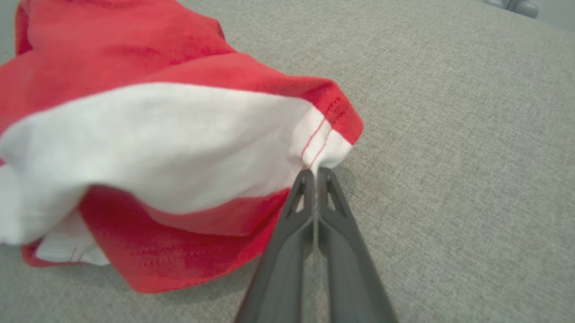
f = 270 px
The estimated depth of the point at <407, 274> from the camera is 11.6 centimetres.
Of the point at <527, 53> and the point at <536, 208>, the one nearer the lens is the point at <536, 208>.
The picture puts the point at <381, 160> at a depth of 14.7 centimetres.
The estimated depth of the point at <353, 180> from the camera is 14.2 centimetres.
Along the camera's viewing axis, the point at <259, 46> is 21.4 centimetres out.
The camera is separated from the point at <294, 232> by 7.4 centimetres.
